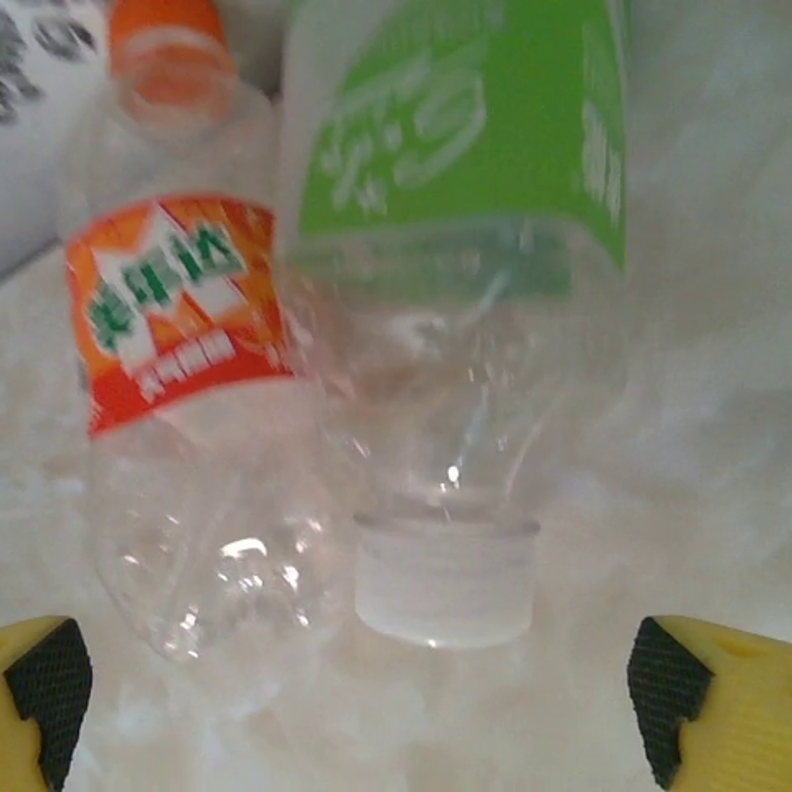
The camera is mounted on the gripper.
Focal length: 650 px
What lateral and vertical jog brings the TCP onto the line toward the orange-label bottle at (183,330) in cm?

3.3cm to the left, 3.1cm up

From the wrist cam's point of view, where is the green-label bottle at (464,213) relative to the gripper's aim, horizontally and vertically in cm?

1.5cm to the right, 5.6cm up

How far is the green-label bottle at (464,213) in front of your fingers, counting only the gripper's forward direction in cm?

2.7cm

Along the gripper's forward direction, how far do the fingertips have left to the orange-label bottle at (183,330) in cm?

4.8cm

